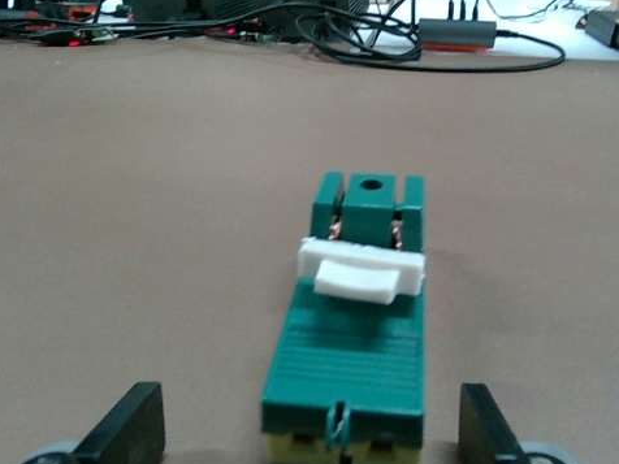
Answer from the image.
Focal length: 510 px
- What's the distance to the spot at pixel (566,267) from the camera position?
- 8.6 inches
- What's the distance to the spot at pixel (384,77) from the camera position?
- 19.0 inches
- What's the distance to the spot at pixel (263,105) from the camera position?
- 16.6 inches
